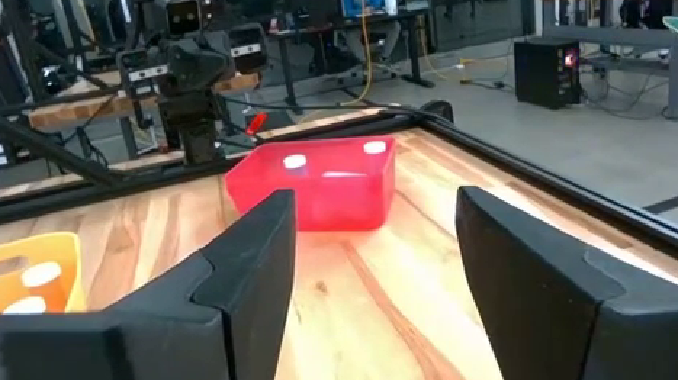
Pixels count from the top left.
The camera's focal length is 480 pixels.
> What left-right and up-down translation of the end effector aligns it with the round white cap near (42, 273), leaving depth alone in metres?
Left: 0.260 m, down: 0.192 m
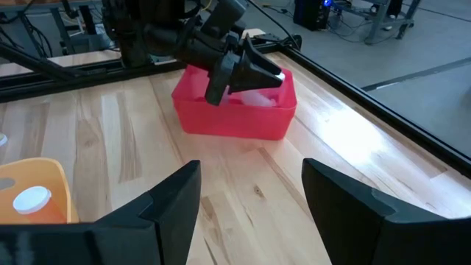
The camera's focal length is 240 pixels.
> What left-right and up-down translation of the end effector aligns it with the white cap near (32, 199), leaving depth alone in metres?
Left: 0.198 m, down: 0.082 m
